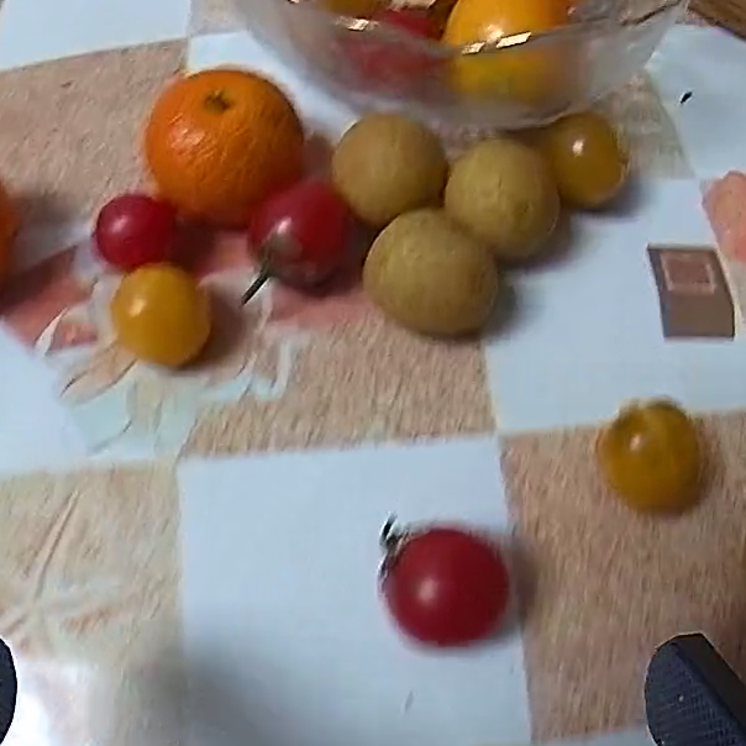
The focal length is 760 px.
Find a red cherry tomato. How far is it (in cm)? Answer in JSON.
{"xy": [445, 584], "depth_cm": 12.8}
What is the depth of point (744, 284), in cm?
16.4
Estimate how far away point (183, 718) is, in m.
0.14
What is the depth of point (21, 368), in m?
0.17
